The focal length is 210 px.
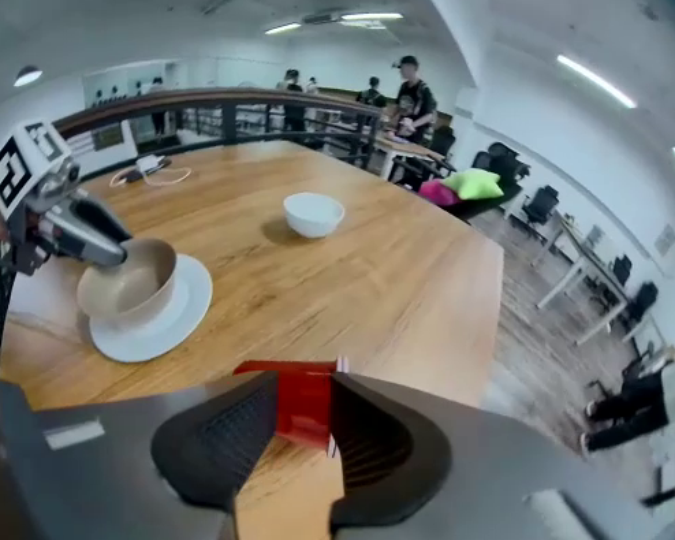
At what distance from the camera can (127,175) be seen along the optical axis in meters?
0.368

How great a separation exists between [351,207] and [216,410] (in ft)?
1.515

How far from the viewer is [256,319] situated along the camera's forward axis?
210mm

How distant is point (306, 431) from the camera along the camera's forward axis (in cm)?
10.3

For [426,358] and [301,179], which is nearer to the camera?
[426,358]

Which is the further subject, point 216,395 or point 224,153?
point 224,153

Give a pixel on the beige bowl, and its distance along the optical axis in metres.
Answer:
(129, 280), 0.173 metres

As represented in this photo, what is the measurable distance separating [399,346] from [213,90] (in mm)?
1042

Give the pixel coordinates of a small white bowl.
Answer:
[314, 215]

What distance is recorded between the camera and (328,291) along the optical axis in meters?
0.265

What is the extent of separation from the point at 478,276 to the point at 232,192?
1.809 ft

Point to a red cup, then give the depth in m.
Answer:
(299, 399), 0.104 m

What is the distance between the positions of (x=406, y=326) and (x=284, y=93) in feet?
3.780

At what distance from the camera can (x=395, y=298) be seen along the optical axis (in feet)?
0.939

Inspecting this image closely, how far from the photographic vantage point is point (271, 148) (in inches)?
29.07

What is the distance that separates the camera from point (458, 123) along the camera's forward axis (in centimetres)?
365.2

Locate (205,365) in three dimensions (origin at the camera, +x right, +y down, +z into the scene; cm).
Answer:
(-12.2, 9.2, 15.8)

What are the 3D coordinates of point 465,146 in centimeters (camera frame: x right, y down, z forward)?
(283.5, -261.9, 384.4)

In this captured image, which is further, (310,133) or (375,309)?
(310,133)

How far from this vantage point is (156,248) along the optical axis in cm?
18.3
